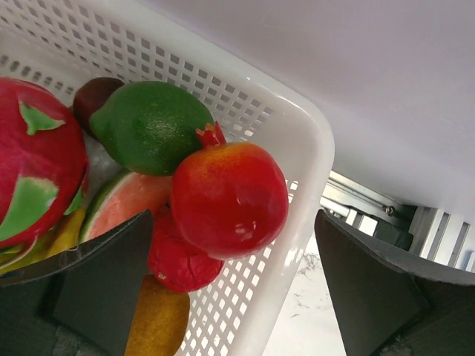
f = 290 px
After a top-bottom mirror of this image, would the part of the white basket near (58, 44) sit in the left or right half? Format: JSON Answer: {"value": "left"}
Cropping away the upper part of the picture bit by bit, which of the green oval fruit near (145, 125) or the large round red fruit near (230, 200) is the last to remain? Format: JSON Answer: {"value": "the large round red fruit"}
Is the horizontal gap from the green oval fruit near (145, 125) to the left edge bigger than half the image width? Format: JSON Answer: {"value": "no"}
From the camera's view, to catch the large round red fruit near (230, 200) before it topples sideways into the green oval fruit near (145, 125), put the support on its right or left side? Format: JSON Answer: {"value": "left"}
